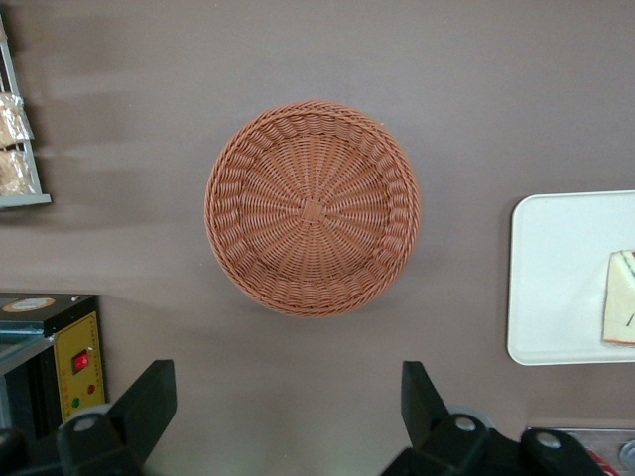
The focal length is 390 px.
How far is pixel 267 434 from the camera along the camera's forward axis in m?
0.642

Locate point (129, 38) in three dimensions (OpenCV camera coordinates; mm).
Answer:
(-270, -291, 541)

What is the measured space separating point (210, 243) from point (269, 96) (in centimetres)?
22.4

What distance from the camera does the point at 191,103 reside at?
55.3cm

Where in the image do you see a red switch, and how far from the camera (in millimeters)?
[81, 362], 563 millimeters

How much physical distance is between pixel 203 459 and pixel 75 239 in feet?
1.385

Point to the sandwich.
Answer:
[620, 309]

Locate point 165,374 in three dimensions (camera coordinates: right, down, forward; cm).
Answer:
(-5.6, 4.8, 13.9)

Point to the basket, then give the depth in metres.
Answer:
[313, 206], 0.558 metres

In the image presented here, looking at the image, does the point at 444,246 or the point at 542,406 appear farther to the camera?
the point at 542,406

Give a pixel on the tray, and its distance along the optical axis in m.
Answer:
(556, 278), 0.577 m

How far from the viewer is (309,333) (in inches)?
23.94

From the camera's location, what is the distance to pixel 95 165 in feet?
1.883

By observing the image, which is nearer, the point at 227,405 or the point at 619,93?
the point at 619,93

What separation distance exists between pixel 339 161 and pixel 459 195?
0.602 ft

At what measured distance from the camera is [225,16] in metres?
0.531

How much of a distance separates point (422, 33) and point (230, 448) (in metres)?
0.713

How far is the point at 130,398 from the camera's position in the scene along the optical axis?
0.390ft

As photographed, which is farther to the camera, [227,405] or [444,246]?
[227,405]

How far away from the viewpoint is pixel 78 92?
0.556 m

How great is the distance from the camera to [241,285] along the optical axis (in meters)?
0.542
